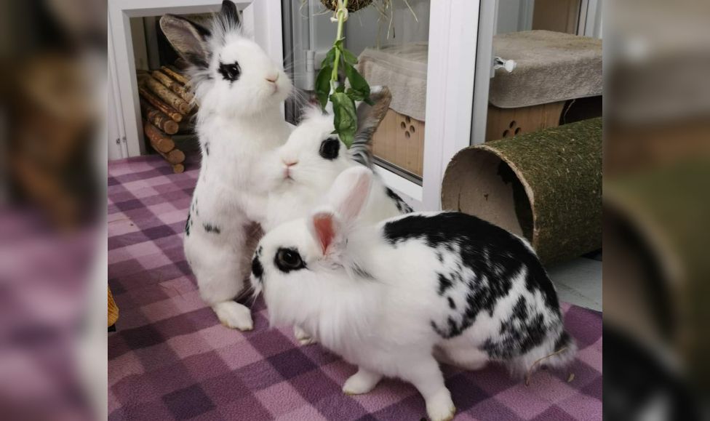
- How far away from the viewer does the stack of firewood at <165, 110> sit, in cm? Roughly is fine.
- 189 cm from the camera.
